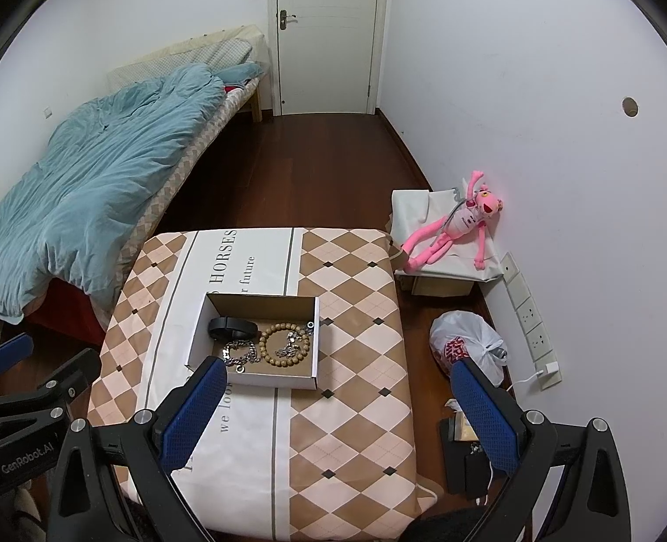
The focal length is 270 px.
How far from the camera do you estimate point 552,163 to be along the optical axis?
0.497 meters

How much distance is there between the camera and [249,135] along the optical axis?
1909 mm

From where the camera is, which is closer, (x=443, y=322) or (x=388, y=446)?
(x=388, y=446)

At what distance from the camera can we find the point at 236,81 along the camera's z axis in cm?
140.4

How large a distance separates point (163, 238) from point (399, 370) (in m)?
0.586

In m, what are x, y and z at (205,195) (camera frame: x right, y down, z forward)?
(-0.735, -0.439, 1.396)

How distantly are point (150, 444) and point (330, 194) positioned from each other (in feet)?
4.679

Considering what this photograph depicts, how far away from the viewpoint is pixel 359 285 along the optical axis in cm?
48.8

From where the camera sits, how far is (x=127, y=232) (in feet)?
1.748

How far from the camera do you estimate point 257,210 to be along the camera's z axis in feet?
4.304

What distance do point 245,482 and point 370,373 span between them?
252 mm

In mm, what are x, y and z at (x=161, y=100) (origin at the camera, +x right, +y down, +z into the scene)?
(-1036, -1034, 1137)

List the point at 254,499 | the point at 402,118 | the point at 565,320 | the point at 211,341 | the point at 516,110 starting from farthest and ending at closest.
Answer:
the point at 402,118 → the point at 516,110 → the point at 565,320 → the point at 211,341 → the point at 254,499

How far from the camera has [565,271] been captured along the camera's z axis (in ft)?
1.637

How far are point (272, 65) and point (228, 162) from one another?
103.4 centimetres

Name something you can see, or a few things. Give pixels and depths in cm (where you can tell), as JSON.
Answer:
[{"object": "white plastic bag", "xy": [469, 342], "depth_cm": 69.5}, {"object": "shallow cardboard box", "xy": [200, 331], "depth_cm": 35.8}, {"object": "checked cloth", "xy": [362, 334], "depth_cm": 42.7}, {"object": "door", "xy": [327, 44]}, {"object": "black band", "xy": [232, 327]}, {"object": "pink plush toy", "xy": [453, 220], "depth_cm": 87.0}]

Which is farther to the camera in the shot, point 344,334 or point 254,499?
point 344,334

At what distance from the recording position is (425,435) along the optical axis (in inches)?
26.87
